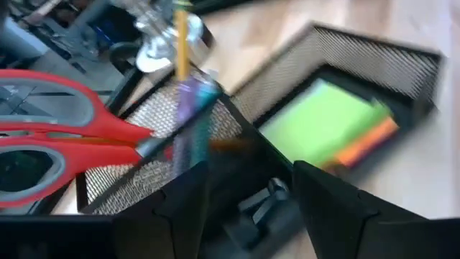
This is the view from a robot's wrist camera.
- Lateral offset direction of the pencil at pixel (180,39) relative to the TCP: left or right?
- left
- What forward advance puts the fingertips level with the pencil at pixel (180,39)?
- about 1.0 in
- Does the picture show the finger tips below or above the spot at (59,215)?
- above
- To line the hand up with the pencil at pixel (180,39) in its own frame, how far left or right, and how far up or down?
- left 1.4 in, up 2.3 in
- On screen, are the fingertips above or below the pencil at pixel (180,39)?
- below
